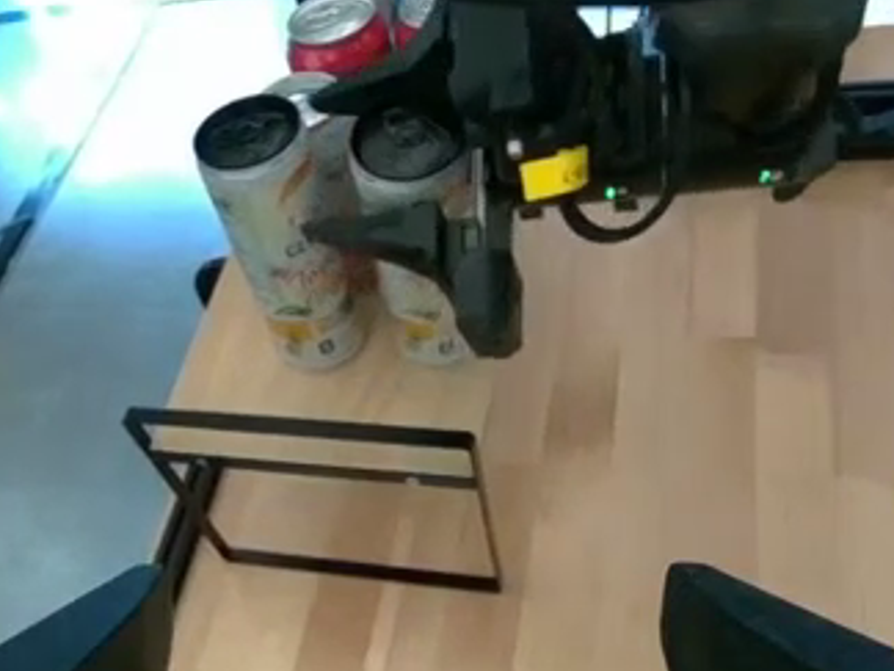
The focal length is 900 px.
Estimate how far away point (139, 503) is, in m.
1.77
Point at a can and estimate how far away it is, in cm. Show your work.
Pixel: (338, 34)
Edges: (288, 37), (387, 28)
Span in the image = sqrt((387 - 288)**2 + (37 - 28)**2) = 99 px
True span ~ 5.9 cm
Distance from the camera = focal length * true span / span in the image = 900 * 5.9 / 99 = 53.6 cm
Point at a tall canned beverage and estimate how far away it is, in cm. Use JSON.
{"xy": [252, 142], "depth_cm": 42.6}
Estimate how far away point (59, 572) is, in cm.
172.5
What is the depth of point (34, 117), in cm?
267.9
